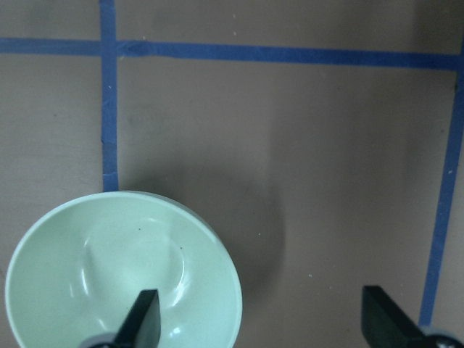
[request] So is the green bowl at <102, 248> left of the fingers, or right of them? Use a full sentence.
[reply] To line up with the green bowl at <102, 248>, the gripper must shift left.
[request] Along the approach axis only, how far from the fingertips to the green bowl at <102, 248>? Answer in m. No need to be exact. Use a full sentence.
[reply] Along the tool axis, the green bowl at <102, 248> sits beyond the tool tip by 0.07 m.
